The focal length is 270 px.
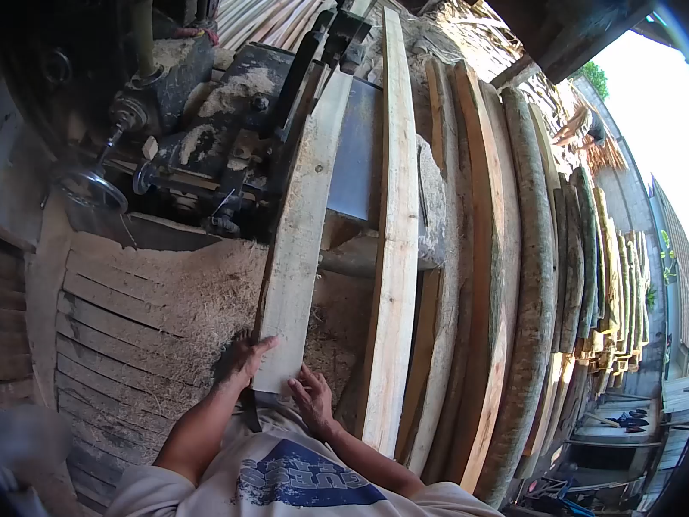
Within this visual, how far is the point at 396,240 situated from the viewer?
764 millimetres

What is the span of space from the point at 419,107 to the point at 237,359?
205.0cm

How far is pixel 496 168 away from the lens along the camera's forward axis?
1.205m

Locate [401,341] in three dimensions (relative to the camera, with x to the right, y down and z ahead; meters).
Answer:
(0.160, 0.229, 0.702)

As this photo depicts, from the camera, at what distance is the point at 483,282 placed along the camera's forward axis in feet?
3.423

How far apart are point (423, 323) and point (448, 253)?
32.3cm

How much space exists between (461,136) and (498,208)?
56.4cm

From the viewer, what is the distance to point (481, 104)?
1368 mm

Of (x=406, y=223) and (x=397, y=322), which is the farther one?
(x=406, y=223)

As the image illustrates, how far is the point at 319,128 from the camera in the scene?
731 millimetres

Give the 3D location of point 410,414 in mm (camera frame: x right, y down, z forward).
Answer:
(264, 608, 882)

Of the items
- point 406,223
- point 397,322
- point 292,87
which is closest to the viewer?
point 292,87

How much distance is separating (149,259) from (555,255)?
2269mm

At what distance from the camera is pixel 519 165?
4.349ft

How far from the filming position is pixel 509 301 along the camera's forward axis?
1.134m

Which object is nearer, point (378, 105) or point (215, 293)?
point (378, 105)

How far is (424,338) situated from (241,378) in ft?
2.535

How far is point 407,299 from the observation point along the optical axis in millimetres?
731

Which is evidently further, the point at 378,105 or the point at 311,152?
the point at 378,105

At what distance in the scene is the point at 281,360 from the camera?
21.58 inches

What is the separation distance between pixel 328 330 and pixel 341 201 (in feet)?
2.930

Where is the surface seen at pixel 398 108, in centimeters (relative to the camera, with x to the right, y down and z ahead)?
(21.6, -58.7, 90.9)

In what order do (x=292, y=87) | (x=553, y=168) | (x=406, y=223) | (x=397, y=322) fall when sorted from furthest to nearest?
(x=553, y=168)
(x=406, y=223)
(x=397, y=322)
(x=292, y=87)
